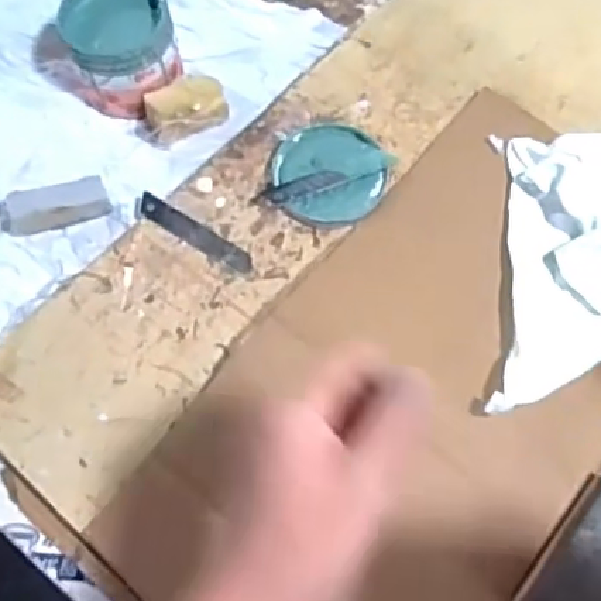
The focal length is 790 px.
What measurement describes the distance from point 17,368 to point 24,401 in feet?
0.08

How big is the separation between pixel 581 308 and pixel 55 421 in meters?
0.35

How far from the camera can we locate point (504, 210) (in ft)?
1.81

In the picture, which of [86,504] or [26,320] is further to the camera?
[26,320]

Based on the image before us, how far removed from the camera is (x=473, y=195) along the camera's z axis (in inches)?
22.10

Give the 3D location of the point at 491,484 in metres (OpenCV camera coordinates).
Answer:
(0.119, 0.113, 0.484)

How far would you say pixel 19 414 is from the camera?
0.51m

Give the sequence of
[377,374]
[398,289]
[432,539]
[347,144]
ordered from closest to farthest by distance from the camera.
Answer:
[377,374] → [432,539] → [398,289] → [347,144]

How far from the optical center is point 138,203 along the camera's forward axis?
582 mm

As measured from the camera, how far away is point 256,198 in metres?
0.57

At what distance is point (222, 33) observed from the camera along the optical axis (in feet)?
2.16

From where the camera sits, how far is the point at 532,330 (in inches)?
19.95

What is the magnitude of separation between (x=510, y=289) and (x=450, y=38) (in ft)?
0.76

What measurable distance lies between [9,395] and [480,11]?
1.525ft

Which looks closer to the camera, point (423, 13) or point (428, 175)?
point (428, 175)

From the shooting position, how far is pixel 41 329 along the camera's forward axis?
21.24 inches

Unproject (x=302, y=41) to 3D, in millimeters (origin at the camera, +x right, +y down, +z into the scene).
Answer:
(3, -214, 643)

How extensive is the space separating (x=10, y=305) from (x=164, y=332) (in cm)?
11.1

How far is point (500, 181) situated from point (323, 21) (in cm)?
21.1

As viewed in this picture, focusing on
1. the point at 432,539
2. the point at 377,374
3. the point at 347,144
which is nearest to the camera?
the point at 377,374

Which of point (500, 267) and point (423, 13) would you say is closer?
point (500, 267)

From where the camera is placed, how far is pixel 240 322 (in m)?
0.54

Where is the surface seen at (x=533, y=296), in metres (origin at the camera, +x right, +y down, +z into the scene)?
(0.157, -0.003, 0.520)
